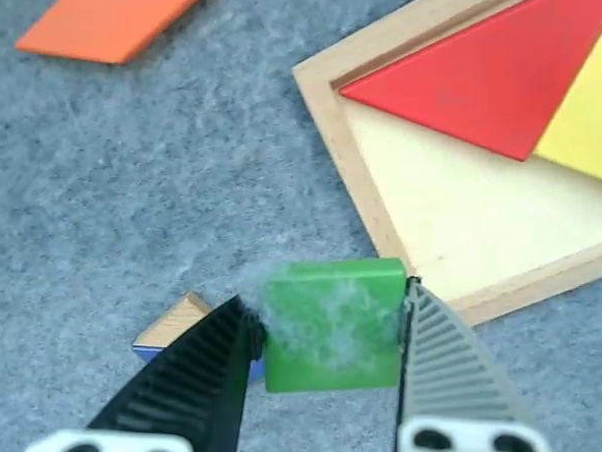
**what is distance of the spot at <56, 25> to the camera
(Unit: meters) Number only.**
0.145

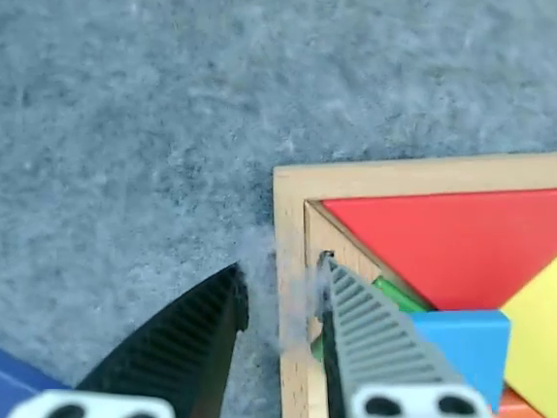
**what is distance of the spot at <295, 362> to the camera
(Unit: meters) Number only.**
0.149

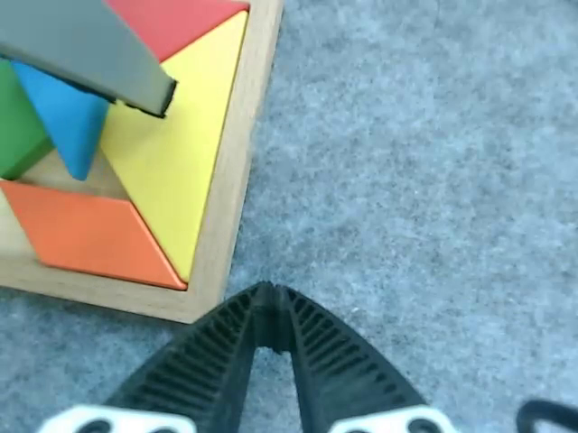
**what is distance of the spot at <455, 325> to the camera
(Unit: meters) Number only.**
0.133

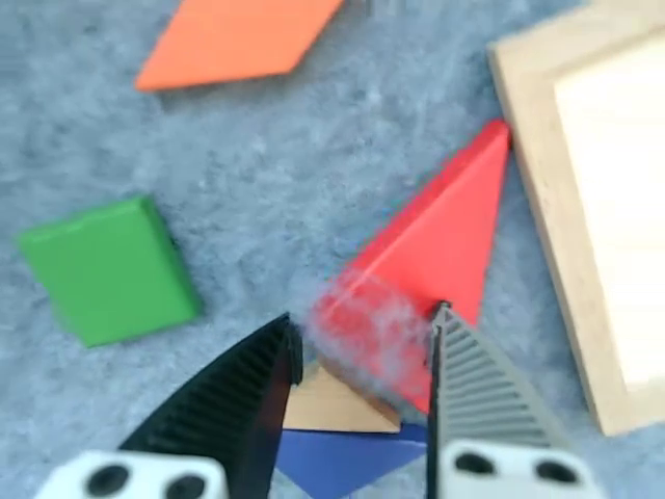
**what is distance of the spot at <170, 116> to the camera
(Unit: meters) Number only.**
0.106

